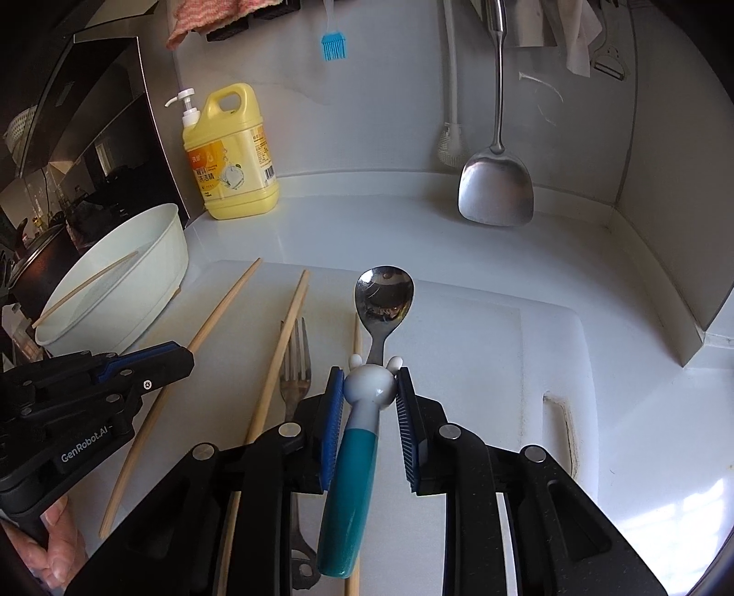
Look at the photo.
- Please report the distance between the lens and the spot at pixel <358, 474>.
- 81 millimeters
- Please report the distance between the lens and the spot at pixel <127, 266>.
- 330 millimeters
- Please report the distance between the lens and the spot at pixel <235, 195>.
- 380 millimeters
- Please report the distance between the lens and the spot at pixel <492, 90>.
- 253 millimeters
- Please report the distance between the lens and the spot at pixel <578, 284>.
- 233 millimeters
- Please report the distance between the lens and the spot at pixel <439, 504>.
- 120 millimeters
